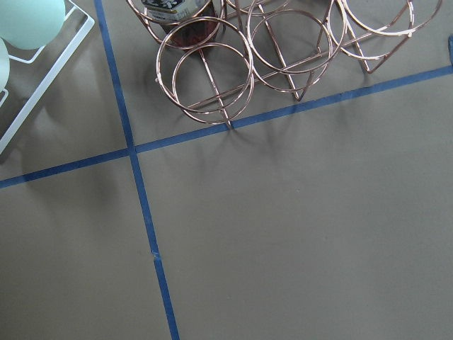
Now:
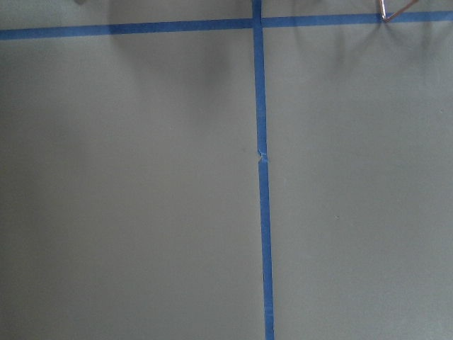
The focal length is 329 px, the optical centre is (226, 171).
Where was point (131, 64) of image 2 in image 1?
[43, 201]
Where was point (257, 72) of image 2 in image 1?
[139, 188]
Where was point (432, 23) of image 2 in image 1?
[273, 120]
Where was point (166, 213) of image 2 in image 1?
[88, 315]
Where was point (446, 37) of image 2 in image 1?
[287, 129]
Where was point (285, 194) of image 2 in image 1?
[181, 284]
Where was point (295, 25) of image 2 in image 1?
[161, 146]
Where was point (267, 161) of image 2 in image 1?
[160, 259]
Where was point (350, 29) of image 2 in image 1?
[205, 140]
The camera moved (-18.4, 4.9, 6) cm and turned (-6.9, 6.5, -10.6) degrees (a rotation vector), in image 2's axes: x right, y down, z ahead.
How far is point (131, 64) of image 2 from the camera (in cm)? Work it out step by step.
Same point in image 1: (43, 201)
Lens distortion: small
With the camera's turn undone = (43, 201) rotated by (6.9, -6.5, 10.6) degrees = (-9, 122)
Disparity in x = -9 - 131 = -140 px
Pixels from centre = -9 - 226 = -235 px
Depth = (focal length * move right - pixels from centre * move ahead) / disparity = (329 * (-18.4) - (-235) * 6) / (-140) = (-6053.6 - (-1410)) / (-140) = -4643.6 / (-140) = 33.2 cm
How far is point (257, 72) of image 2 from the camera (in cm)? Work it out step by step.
Same point in image 1: (139, 188)
Lens distortion: small
With the camera's turn undone = (139, 188) rotated by (6.9, -6.5, 10.6) degrees = (99, 128)
Disparity in x = 99 - 257 = -158 px
Pixels from centre = 99 - 226 = -127 px
Depth = (focal length * move right - pixels from centre * move ahead) / disparity = (329 * (-18.4) - (-127) * 6) / (-158) = (-6053.6 - (-762)) / (-158) = -5291.6 / (-158) = 33.5 cm
